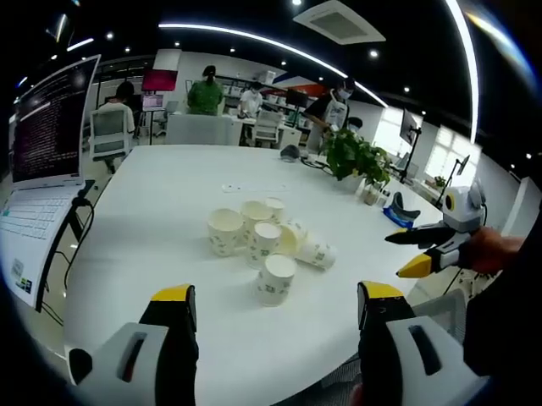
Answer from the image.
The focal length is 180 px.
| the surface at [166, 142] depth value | 91.5 cm |
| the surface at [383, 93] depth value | 394.4 cm |
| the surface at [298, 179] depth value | 87.3 cm |
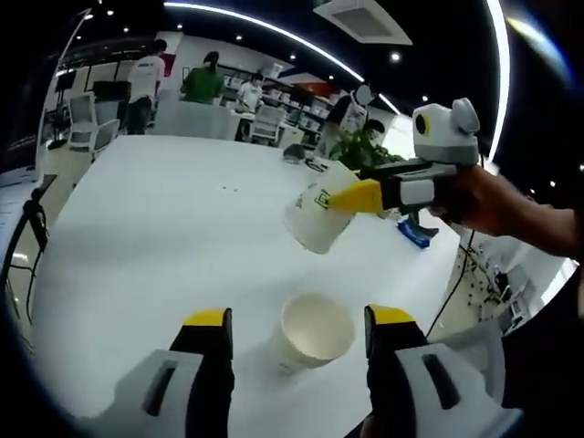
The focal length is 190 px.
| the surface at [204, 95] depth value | 167.6 cm |
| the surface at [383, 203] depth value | 16.3 cm |
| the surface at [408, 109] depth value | 431.7 cm |
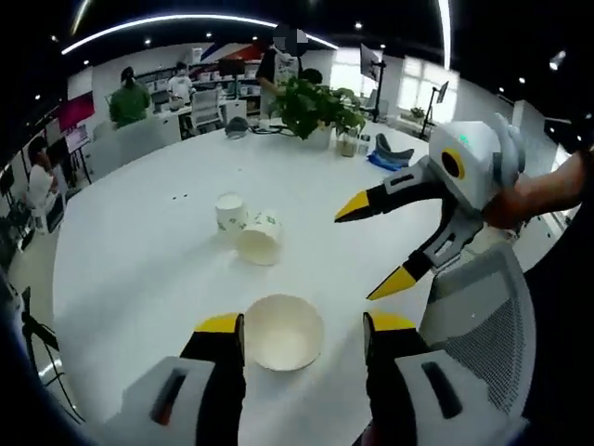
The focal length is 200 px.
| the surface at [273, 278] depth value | 31.6 cm |
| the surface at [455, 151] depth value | 10.5 cm |
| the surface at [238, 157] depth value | 68.9 cm |
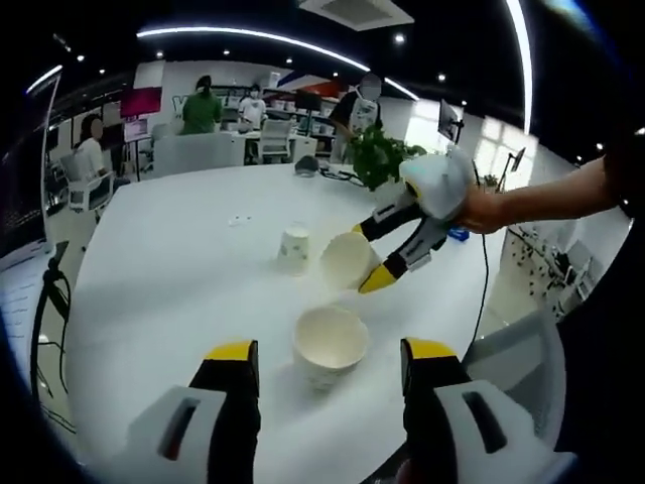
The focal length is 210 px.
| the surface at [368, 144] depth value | 76.6 cm |
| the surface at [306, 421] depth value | 19.2 cm |
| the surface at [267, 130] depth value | 268.3 cm |
